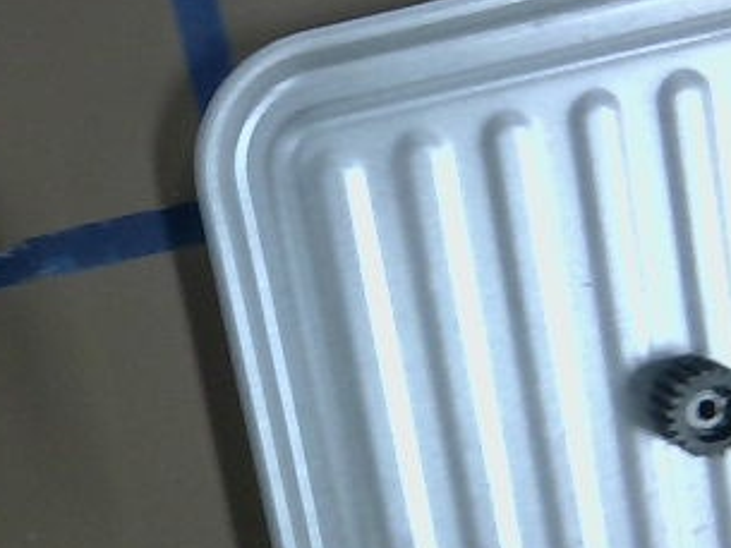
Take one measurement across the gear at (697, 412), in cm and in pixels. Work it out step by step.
Physical span ~ 2.0 cm
Opposite edges: (683, 447), (717, 365)
Apparent span = sqrt((717 - 683)**2 + (447 - 365)**2) = 89 px
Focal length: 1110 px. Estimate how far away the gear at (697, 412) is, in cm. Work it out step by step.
Distance from the camera = focal length * physical span / apparent span = 1110 * 2.0 / 89 = 24.9 cm
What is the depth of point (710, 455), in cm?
25.2
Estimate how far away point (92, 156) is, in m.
0.25
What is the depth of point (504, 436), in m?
0.26
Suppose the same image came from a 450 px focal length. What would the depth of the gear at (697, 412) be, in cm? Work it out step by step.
Distance from the camera = focal length * physical span / apparent span = 450 * 2.0 / 89 = 10.1 cm
